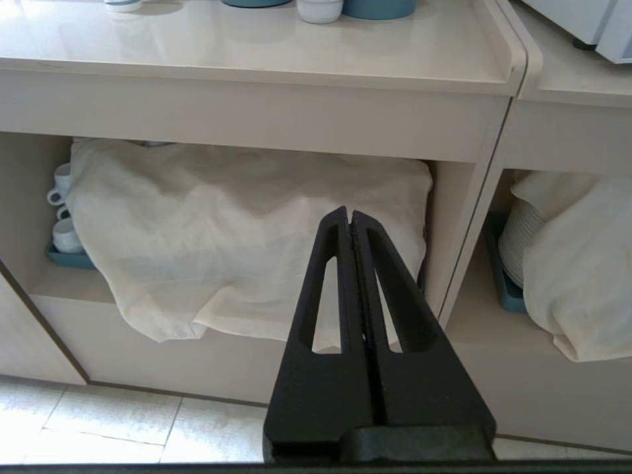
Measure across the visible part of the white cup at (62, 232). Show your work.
True size ≈ 7.2 cm
Endpoints: (58, 221), (71, 253)
Size in the image = sqrt((71 - 58)^2 + (253 - 221)^2) = 35 px
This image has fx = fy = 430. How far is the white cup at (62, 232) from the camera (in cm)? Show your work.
Depth = focal length * true size / size in the image = 430 * 7.2 / 35 = 88.5 cm
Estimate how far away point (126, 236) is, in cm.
83.5
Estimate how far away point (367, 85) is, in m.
0.469
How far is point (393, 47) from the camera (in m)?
0.520
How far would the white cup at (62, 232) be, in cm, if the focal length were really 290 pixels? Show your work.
Depth = focal length * true size / size in the image = 290 * 7.2 / 35 = 59.7 cm
